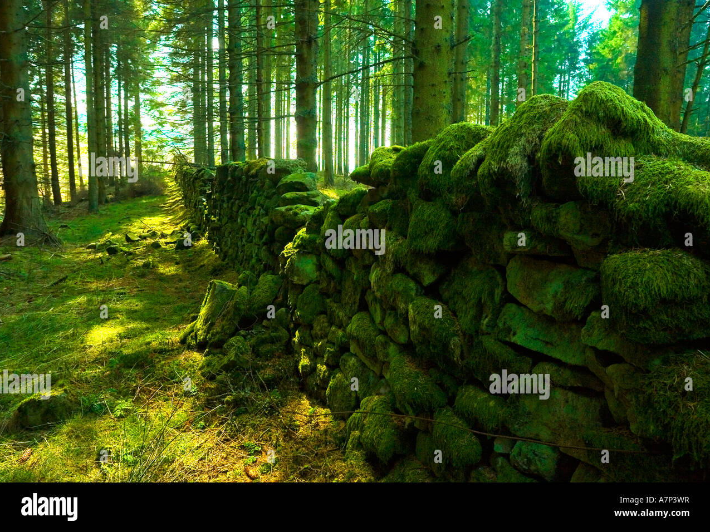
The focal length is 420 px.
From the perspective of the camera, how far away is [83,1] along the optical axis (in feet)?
51.2

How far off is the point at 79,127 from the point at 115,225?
16.0 metres

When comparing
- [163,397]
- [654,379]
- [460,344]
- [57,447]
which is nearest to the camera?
[654,379]

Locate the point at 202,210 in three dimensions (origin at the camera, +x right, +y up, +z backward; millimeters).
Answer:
(-4401, 1613, -12182)

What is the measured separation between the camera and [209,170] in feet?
44.1

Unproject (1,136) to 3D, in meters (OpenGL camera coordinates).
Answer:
(-8.64, 3.18, -10.32)

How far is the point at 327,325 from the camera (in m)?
4.35

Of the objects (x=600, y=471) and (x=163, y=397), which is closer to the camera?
(x=600, y=471)

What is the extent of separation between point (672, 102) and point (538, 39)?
2051 cm

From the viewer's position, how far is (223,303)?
5333 millimetres

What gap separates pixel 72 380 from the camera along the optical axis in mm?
4462

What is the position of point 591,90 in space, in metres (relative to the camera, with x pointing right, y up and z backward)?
(1.15, 0.85, -2.05)

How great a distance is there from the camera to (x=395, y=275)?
125 inches

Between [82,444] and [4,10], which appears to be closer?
[82,444]

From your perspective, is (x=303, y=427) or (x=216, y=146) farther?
(x=216, y=146)

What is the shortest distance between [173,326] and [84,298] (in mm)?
2161

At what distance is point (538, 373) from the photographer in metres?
2.09

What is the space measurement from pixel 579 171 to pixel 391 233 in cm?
161

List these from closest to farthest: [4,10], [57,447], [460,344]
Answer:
[460,344]
[57,447]
[4,10]

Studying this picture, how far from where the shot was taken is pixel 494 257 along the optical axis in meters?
2.42

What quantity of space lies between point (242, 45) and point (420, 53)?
744 cm

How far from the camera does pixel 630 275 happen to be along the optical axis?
1625 millimetres

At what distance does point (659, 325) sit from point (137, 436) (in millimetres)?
3811
